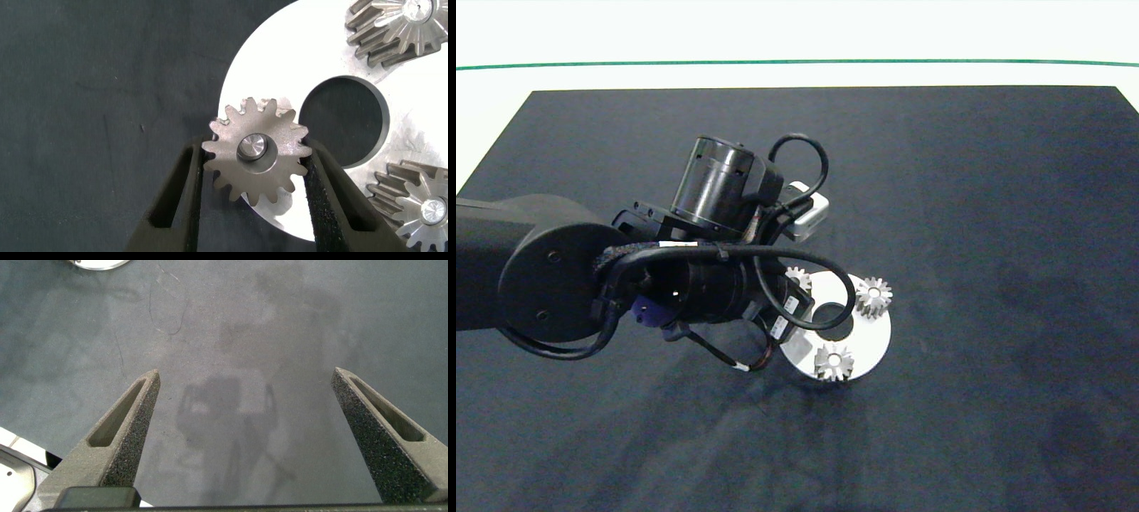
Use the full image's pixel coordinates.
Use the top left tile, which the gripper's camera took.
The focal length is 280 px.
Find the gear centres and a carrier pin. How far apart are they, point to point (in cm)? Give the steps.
Gear centres: at (434, 206), depth ≈ 12.9 cm
Carrier pin: at (256, 146), depth ≈ 12.4 cm
Difference in the image plane ≈ 8.9 cm
Depth difference = 12.9 - 12.4 = 0.5 cm
Total distance = √(difference in the image plane² + depth difference²) = √(8.9² + 0.5²) = 8.9 cm
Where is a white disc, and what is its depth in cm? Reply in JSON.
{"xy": [434, 112], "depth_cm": 15.2}
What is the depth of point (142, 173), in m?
0.16
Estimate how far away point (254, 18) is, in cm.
15.1
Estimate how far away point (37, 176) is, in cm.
15.9
